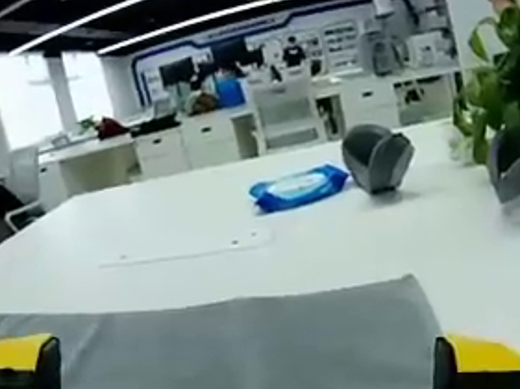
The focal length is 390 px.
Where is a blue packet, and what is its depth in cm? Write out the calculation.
Location: (285, 193)
Opposite edges: (256, 201), (349, 176)
Apparent size = √((349 - 256)² + (201 - 176)²) = 96 px
Physical size ≈ 17.9 cm
Depth = focal length × physical size / apparent size = 390 × 17.9 / 96 = 72.7 cm
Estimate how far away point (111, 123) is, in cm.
400.8
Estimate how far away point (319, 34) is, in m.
5.697
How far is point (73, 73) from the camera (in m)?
5.599
